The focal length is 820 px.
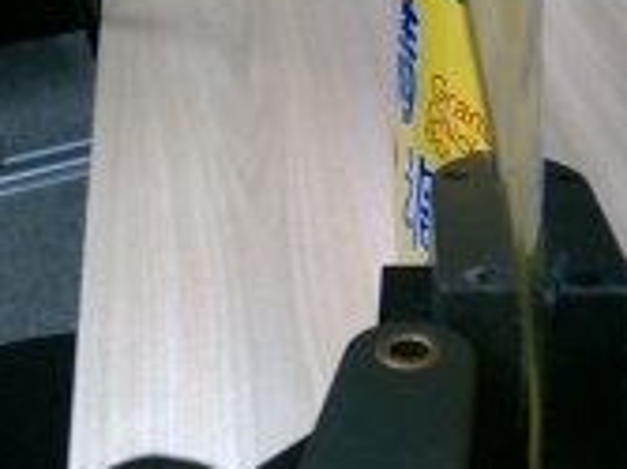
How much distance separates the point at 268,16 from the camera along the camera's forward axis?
0.39 meters

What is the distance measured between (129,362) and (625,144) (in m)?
0.20

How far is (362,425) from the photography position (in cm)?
6.5

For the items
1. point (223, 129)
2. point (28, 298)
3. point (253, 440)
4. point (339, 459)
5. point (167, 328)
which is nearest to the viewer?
point (339, 459)

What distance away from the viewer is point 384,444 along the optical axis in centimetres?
6.2

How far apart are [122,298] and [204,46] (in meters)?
0.14

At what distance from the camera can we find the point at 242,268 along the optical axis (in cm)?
30.8

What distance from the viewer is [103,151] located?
361mm

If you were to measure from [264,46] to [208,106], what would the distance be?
1.65 inches

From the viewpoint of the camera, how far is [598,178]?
0.29 metres

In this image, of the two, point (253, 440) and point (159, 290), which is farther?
point (159, 290)

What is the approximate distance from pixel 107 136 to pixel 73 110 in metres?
1.03

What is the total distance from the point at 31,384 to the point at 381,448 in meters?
0.38

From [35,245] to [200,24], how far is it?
35.01 inches

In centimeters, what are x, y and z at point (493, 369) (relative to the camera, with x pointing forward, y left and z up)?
(7.9, -1.8, -1.3)

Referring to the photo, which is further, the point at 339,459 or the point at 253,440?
the point at 253,440

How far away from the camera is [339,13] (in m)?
0.38

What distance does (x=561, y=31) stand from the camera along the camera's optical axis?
340 millimetres

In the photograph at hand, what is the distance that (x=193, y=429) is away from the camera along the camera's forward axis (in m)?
0.28

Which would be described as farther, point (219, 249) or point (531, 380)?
point (219, 249)

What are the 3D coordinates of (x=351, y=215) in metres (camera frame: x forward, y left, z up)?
(0.310, -0.015, 0.008)

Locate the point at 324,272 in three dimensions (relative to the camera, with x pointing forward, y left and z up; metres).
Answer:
(0.297, -0.005, -0.013)

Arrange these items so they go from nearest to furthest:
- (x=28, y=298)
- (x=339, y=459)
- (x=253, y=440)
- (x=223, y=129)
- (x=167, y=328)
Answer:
(x=339, y=459) → (x=253, y=440) → (x=167, y=328) → (x=223, y=129) → (x=28, y=298)
